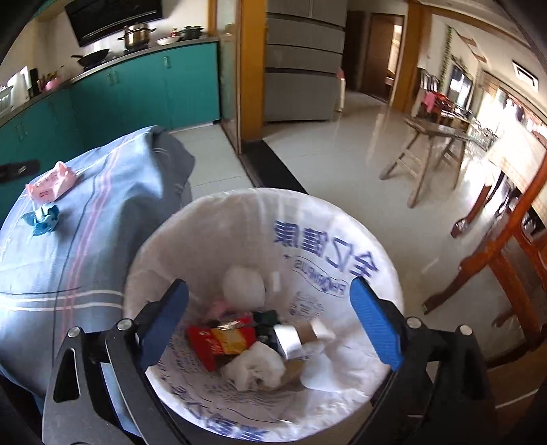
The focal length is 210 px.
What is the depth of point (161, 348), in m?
0.07
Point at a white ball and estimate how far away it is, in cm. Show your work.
Pixel: (243, 287)
Opposite edges: (222, 288), (265, 288)
Span in the image = 265 - 222 = 43 px
Actual span ~ 7.2 cm
Distance = focal length * actual span / span in the image = 210 * 7.2 / 43 = 35.2 cm
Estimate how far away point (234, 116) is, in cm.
125.4
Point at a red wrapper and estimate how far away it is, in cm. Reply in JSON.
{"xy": [219, 341], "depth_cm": 23.5}
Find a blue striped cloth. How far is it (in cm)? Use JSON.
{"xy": [103, 219], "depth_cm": 21.3}
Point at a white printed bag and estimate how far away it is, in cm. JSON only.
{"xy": [345, 233], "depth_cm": 25.2}
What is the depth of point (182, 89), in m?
1.32
